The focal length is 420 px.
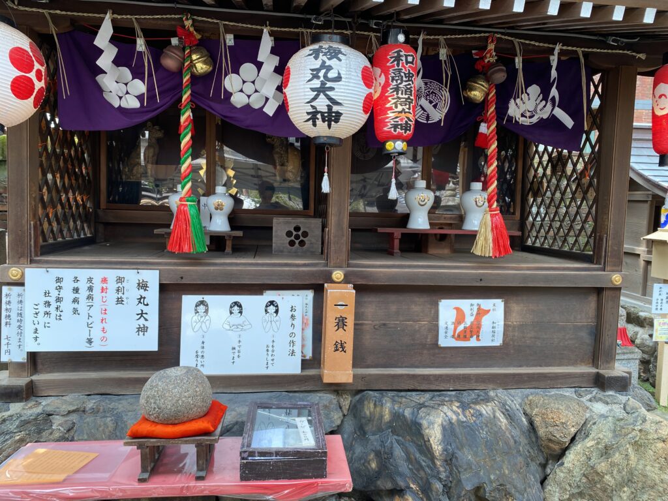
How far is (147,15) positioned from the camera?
145 inches

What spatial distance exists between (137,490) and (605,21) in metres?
5.06

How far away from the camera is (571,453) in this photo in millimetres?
4168

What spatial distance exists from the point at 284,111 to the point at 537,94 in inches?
107

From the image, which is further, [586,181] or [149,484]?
[586,181]

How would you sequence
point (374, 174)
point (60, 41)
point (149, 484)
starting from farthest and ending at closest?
point (374, 174), point (60, 41), point (149, 484)

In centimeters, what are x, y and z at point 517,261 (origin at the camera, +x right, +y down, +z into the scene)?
(197, 12, 450)

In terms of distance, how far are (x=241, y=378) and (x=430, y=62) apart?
12.4 feet

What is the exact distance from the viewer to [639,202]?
820 cm

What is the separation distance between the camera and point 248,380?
409 cm

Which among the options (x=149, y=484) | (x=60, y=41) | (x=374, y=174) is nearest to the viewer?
(x=149, y=484)

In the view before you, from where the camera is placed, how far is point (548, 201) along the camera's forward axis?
18.1 feet

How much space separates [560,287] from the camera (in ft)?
14.6

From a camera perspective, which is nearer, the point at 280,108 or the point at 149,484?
the point at 149,484

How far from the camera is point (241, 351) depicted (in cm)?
406

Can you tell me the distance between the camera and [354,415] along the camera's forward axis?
4254mm

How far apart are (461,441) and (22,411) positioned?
398 centimetres

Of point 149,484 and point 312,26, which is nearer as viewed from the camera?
point 149,484

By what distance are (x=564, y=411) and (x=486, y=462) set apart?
101 cm

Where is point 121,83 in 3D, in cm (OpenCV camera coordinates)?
(-201, -158, 396)

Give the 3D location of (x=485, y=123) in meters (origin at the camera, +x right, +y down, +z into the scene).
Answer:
(1.74, -1.46, 4.84)

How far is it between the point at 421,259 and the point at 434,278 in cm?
37

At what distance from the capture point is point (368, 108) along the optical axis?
324cm
